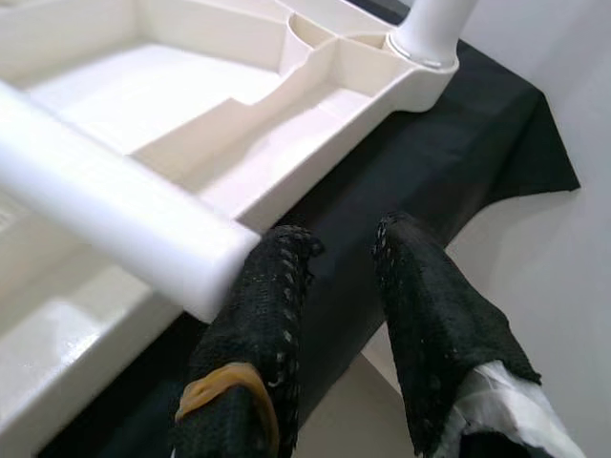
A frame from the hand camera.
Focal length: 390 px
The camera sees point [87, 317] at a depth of 14 centimetres.
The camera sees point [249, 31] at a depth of 26 centimetres.
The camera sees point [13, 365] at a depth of 13 centimetres.
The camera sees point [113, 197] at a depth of 10 centimetres.
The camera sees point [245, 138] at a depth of 23 centimetres.
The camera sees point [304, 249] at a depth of 9 centimetres.
